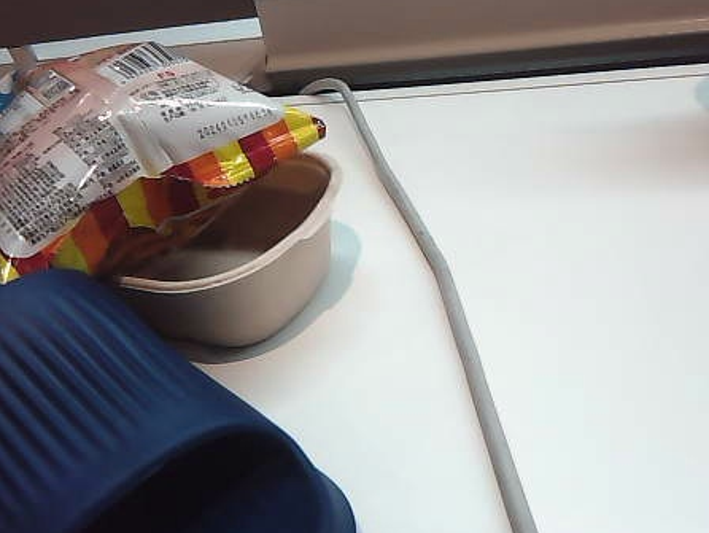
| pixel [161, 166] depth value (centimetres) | 30 |
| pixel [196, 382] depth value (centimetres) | 24 |
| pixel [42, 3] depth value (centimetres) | 76 |
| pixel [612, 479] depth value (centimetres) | 22 |
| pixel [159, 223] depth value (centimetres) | 31 |
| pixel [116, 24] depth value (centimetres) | 74 |
